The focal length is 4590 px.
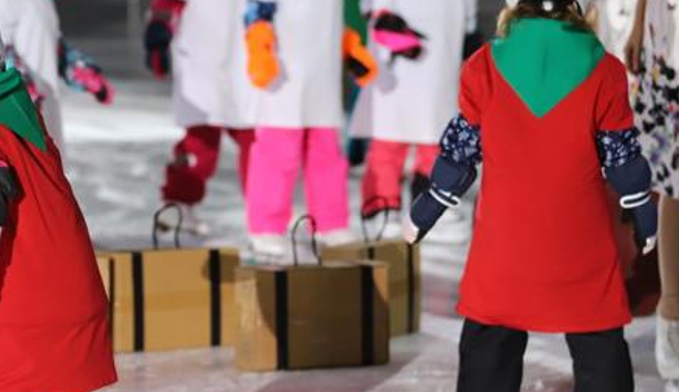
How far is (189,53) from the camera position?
17.6 meters

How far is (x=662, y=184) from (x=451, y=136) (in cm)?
169

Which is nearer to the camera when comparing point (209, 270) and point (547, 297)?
point (547, 297)

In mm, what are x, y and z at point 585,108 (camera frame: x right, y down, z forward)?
(585, -207, 10913)

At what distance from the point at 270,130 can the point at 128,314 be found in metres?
2.88

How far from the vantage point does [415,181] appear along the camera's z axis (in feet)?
59.5

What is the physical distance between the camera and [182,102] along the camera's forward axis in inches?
695

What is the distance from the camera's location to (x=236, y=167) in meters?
22.1

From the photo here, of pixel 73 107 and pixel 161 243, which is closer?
pixel 161 243

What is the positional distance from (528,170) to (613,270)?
33cm

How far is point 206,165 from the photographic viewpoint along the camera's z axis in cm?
1802

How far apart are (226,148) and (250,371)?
10.1 metres

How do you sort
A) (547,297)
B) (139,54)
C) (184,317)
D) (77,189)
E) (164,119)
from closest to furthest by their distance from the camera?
(547,297) → (184,317) → (77,189) → (164,119) → (139,54)

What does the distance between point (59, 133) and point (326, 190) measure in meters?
2.18

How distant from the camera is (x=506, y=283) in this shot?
433 inches

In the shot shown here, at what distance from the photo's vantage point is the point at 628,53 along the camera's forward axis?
12739 mm

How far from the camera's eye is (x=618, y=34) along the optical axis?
14952 millimetres

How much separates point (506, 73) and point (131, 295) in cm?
304

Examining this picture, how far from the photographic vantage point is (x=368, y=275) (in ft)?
43.8

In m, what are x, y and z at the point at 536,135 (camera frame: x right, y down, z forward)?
(0.47, -0.15, 10.94)

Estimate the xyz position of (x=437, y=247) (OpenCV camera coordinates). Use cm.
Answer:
(38, 20, 1779)

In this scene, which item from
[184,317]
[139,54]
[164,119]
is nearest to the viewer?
[184,317]
